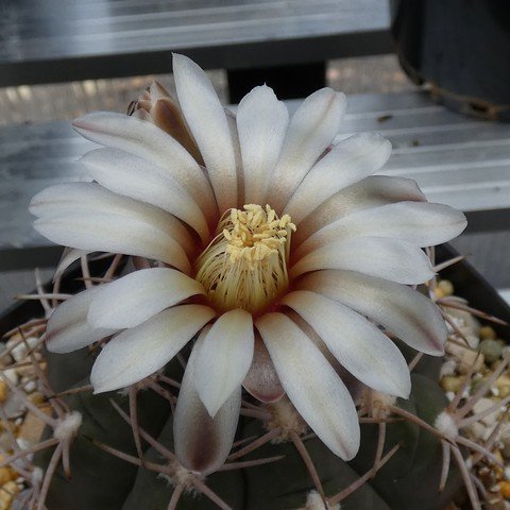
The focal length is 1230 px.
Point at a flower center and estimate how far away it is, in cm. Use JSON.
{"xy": [247, 259], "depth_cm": 14.5}
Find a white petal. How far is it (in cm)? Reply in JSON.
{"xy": [394, 225], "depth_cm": 14.5}
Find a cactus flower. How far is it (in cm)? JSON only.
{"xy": [248, 256], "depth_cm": 14.4}
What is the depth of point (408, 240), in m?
0.144
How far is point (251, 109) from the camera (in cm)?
15.7
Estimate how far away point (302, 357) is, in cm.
13.9
